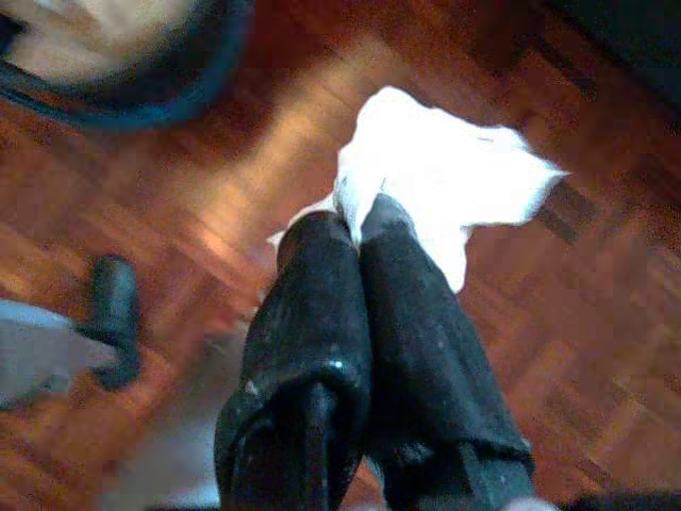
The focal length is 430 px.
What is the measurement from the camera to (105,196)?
597 mm

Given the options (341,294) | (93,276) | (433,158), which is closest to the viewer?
(341,294)

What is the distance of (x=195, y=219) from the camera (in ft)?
1.957

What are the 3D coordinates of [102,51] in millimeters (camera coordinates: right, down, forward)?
(-190, -160, 344)

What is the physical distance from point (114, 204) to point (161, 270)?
0.112m

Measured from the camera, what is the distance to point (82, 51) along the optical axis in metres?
0.343

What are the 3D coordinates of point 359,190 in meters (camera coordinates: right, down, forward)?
(0.004, -0.011, 0.079)

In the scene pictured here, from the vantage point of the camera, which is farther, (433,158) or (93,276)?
(93,276)

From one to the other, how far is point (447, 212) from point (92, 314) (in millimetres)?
558

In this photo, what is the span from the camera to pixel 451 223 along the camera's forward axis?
0.358ft

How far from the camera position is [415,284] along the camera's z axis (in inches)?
2.37

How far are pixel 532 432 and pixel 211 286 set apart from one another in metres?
0.585

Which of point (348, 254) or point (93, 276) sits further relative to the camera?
point (93, 276)

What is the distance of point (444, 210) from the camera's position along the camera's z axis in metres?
0.108

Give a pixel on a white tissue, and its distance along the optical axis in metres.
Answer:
[447,181], 0.108 metres

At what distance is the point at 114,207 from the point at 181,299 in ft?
0.523

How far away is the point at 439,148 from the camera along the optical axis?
10.8 cm

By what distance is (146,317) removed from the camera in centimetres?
61.5
